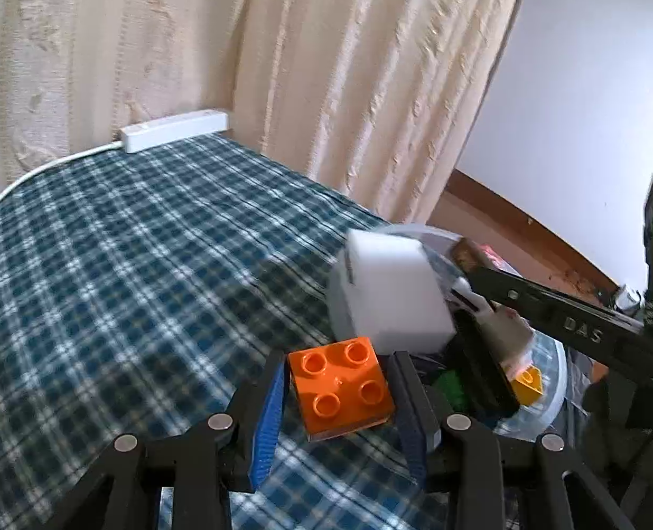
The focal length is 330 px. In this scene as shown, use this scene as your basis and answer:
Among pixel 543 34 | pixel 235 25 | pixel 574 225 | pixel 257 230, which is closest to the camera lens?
pixel 257 230

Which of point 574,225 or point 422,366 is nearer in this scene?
point 422,366

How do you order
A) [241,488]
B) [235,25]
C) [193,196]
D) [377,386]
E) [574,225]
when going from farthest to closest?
[574,225], [235,25], [193,196], [377,386], [241,488]

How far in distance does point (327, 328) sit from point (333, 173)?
2.090 ft

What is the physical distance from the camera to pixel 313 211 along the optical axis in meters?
0.35

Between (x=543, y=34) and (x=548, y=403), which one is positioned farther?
(x=543, y=34)

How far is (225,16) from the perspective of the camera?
0.35 metres

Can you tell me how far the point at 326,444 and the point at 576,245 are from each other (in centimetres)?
264.7

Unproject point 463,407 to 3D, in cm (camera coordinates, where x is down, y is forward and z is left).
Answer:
(9.3, 18.3, -8.9)

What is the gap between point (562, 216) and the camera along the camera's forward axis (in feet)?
6.42

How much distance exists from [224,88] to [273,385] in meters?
0.51

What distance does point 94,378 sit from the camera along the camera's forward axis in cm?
16.1

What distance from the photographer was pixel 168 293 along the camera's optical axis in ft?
0.74

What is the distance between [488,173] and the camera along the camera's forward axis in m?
2.22

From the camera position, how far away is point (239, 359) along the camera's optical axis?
0.667ft

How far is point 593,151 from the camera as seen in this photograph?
158.9 cm

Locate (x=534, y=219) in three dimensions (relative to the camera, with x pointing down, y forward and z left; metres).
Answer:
(-0.367, 2.118, -1.608)

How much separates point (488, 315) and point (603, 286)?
267.6cm

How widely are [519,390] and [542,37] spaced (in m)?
2.48

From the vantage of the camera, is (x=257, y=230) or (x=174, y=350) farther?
(x=257, y=230)

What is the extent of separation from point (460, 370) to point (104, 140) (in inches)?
20.16

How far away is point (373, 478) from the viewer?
0.529ft

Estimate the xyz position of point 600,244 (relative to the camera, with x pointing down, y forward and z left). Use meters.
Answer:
(-0.176, 1.807, -2.086)
